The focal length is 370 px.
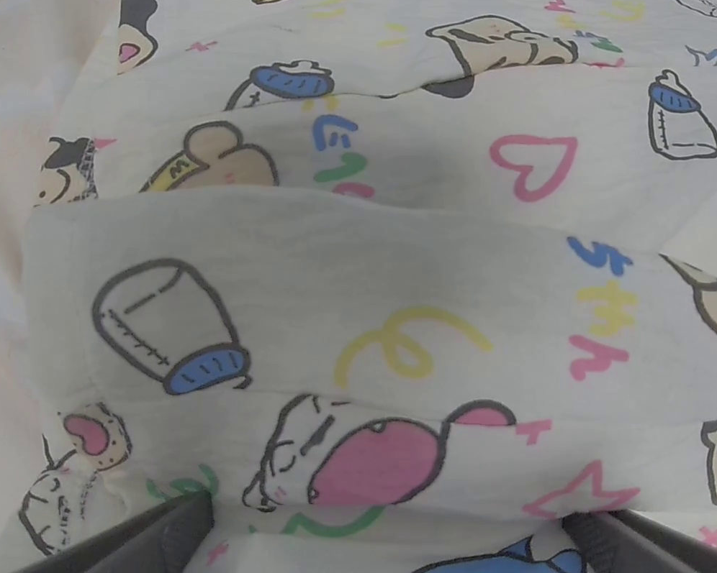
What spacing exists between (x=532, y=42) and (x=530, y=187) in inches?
2.32

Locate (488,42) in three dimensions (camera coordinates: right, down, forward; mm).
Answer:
(38, -76, 100)

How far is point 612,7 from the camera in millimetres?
109

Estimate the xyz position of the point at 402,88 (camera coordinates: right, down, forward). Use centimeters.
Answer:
(1.1, -5.2, 9.3)

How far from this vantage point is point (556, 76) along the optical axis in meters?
0.09

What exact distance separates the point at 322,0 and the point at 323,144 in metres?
0.07

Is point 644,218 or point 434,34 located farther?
point 434,34

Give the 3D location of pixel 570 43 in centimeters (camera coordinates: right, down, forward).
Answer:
(6.7, -8.2, 10.0)

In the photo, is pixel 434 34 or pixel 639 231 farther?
pixel 434 34

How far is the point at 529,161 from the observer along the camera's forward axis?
85mm

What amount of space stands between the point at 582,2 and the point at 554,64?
53 millimetres

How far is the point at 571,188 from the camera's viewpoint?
0.08 metres

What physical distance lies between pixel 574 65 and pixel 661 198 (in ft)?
0.16

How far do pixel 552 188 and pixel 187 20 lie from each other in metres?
0.12

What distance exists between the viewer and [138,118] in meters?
0.09

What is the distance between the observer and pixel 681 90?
9.0 cm

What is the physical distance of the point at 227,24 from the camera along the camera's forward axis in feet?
0.34

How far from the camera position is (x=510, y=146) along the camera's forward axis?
0.282ft

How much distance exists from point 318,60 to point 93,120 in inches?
2.56

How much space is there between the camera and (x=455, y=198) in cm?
8.2
